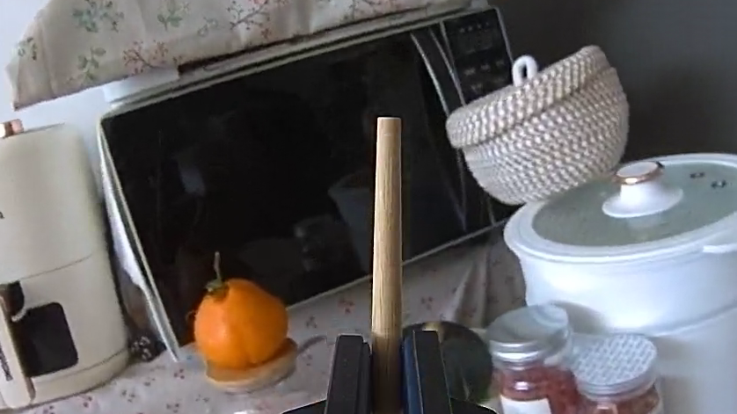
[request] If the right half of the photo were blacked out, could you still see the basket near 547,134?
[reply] no
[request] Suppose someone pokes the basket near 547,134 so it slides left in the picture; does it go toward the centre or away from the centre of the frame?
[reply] toward the centre
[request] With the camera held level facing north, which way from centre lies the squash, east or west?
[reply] west
